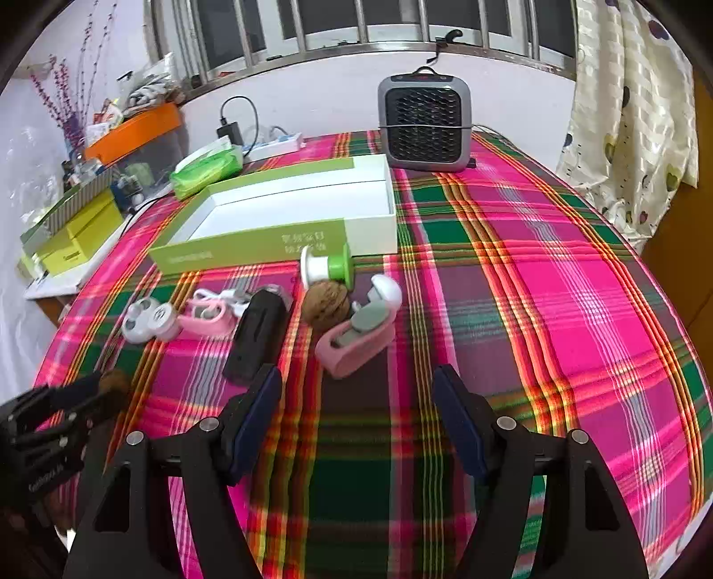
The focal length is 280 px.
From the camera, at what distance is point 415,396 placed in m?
0.133

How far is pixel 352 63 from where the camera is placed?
442mm

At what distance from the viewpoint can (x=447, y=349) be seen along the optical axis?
15.0 cm

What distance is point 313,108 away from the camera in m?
0.528

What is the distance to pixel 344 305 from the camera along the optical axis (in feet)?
0.533

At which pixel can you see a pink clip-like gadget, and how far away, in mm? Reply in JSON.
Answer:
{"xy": [356, 338], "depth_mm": 141}

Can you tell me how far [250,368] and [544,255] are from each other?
238mm

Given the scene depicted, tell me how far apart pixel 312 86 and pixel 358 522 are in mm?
717

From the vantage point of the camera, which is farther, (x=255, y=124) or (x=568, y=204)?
(x=255, y=124)

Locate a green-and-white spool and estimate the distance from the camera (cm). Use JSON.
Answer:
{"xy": [322, 267], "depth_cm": 17.6}

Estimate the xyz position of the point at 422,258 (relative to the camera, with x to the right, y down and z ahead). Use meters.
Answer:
(0.053, -0.032, 0.206)

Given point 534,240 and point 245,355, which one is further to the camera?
point 534,240

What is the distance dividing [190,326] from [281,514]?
142 millimetres

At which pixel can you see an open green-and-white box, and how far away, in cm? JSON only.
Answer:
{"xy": [374, 232], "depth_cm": 19.7}

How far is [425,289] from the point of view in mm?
184

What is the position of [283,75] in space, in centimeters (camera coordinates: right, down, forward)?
(-16.5, -52.2, 46.4)

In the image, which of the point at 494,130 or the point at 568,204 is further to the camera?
the point at 494,130

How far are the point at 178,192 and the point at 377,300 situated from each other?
44.1cm

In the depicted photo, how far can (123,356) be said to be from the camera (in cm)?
17.3

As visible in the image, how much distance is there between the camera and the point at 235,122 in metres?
0.459
